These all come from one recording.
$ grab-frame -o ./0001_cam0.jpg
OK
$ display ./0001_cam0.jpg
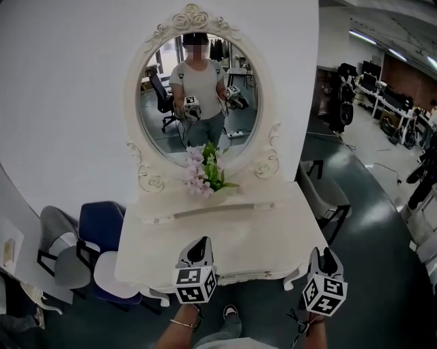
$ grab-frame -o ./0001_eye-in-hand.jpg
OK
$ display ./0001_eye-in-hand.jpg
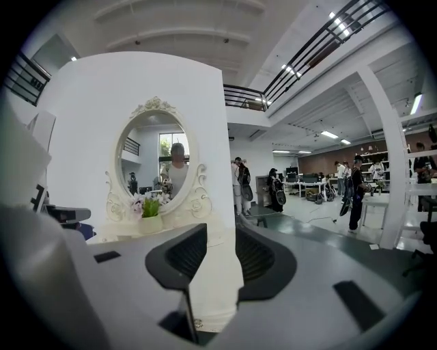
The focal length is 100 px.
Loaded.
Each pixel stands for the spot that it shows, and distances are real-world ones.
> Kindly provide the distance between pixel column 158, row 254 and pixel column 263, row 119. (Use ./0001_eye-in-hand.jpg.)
3.18 meters
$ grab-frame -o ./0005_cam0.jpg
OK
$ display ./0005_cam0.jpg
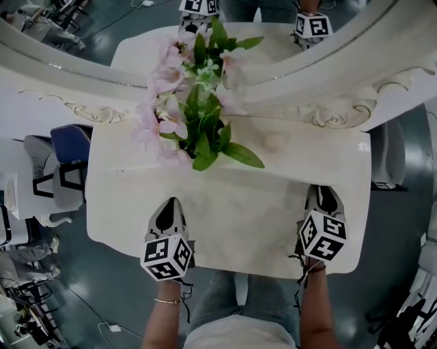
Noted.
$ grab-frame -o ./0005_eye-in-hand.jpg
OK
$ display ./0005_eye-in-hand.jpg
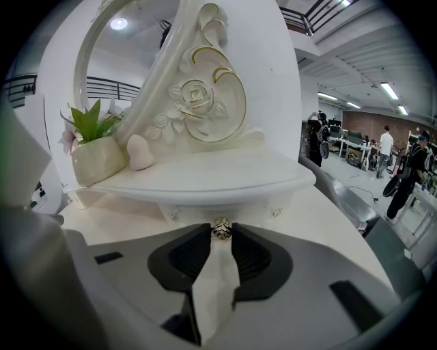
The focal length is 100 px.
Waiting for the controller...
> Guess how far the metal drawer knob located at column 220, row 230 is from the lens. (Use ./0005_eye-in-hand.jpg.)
0.10 meters
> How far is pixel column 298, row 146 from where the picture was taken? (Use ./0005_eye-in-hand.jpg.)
0.22 meters
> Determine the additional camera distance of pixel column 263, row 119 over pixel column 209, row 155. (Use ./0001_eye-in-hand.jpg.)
1.93 meters
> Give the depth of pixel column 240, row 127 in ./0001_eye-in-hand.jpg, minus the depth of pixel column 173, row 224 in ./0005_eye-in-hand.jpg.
2.51 meters
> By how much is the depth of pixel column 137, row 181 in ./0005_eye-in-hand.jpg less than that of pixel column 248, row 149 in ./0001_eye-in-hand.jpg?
3.77 meters
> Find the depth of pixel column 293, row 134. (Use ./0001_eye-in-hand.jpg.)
3.34 meters
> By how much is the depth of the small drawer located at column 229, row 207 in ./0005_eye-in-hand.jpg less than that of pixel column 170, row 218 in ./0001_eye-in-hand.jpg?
0.39 meters
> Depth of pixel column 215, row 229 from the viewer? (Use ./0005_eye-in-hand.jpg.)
0.10 meters
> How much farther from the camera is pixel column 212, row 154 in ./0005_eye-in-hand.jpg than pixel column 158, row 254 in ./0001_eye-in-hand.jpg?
0.12 meters
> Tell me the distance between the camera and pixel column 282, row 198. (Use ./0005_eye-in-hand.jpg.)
0.10 meters
